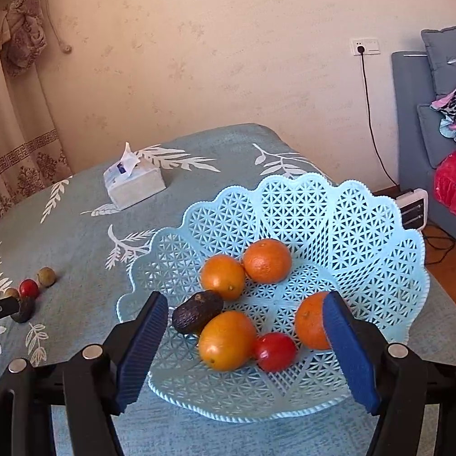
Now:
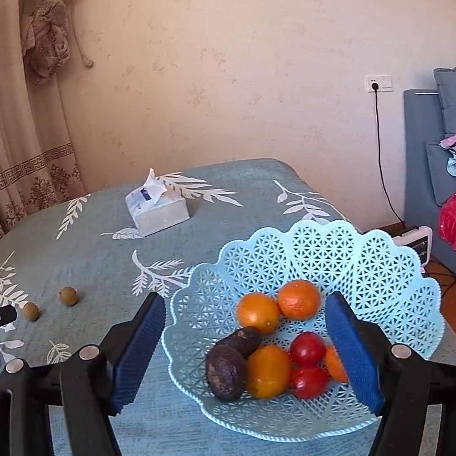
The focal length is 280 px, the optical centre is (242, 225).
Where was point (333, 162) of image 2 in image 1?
[322, 127]
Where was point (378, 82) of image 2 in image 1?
[364, 45]
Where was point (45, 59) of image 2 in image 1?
[22, 50]
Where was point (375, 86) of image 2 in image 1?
[361, 49]
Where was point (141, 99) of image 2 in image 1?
[122, 78]
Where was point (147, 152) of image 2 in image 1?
[131, 131]
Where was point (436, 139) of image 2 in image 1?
[427, 101]
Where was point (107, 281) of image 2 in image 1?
[83, 258]
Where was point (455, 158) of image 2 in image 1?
[448, 119]
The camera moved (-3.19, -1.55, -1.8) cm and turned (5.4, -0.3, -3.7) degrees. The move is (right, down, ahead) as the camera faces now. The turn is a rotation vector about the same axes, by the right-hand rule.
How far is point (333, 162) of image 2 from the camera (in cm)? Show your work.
Match in image 1: (322, 127)
Lens distortion: too large to triangulate
Depth by eye ~ 133.5 cm
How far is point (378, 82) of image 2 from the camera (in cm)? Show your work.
Match in image 1: (364, 45)
Lens distortion: too large to triangulate
Depth by eye ~ 118.3 cm
